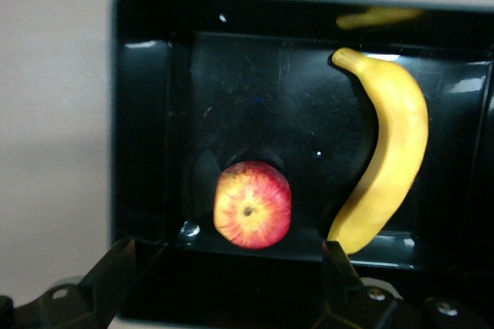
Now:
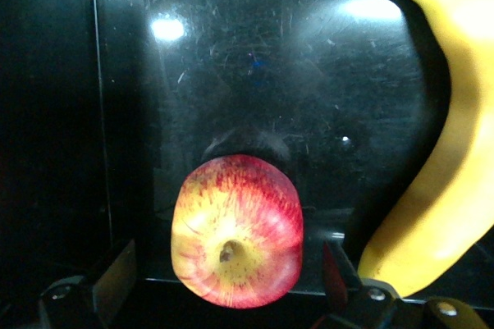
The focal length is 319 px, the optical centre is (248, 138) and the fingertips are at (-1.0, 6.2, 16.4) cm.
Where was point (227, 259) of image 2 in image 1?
[248, 215]
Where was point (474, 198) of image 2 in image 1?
[389, 185]
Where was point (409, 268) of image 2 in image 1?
[355, 230]
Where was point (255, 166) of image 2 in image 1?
[263, 166]
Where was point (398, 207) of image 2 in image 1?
[350, 197]
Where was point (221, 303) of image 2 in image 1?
[242, 244]
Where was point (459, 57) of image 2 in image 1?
[378, 105]
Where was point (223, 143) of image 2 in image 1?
[241, 155]
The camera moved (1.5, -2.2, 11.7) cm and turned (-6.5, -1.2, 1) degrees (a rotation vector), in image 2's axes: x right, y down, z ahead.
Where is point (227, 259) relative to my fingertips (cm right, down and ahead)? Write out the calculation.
Same point in image 1: (248, 215)
Lens distortion: small
With the camera's turn undone = (248, 215) rotated by (6.5, 1.2, -1) degrees = (256, 178)
Parallax in y = 178 - 259 = -81 px
Pixels from centre = 178 - 138 = 40 px
Depth = (focal length * move down - pixels from centre * move ahead) / parallax = (319 * (-2.2) - 40 * 11.7) / (-81) = (-701.8 - 468) / (-81) = -1169.8 / (-81) = 14.4 cm
Right of the camera = (x - centre x) * depth / focal length = (227 - 248) * 14.4 / 319 = -0.9 cm
Down from the camera = (y - centre y) * depth / focal length = (259 - 138) * 14.4 / 319 = 5.5 cm
Offset = (right, down, depth) - fingertips = (-0.9, 5.5, 14.4) - (-1.0, 6.2, 16.4) = (0.1, -0.7, -2.0) cm
Between the fingers? yes
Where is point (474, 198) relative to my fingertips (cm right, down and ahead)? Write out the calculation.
Same point in image 1: (389, 185)
Lens distortion: small
With the camera's turn undone = (389, 185) rotated by (6.5, 1.2, -1) degrees = (396, 146)
Parallax in x = 396 - 474 = -78 px
Pixels from centre = 396 - 248 = 148 px
Depth = (focal length * move right - pixels from centre * move ahead) / parallax = (319 * 1.5 - 148 * 11.7) / (-78) = (478.5 - 1731.6) / (-78) = -1253.1 / (-78) = 16.1 cm
Right of the camera: about 11.6 cm
Down from the camera: about 3.1 cm
Offset = (right, down, depth) - fingertips = (11.6, 3.1, 16.1) - (-1.0, 6.2, 16.4) = (12.6, -3.1, -0.3) cm
Between the fingers? no
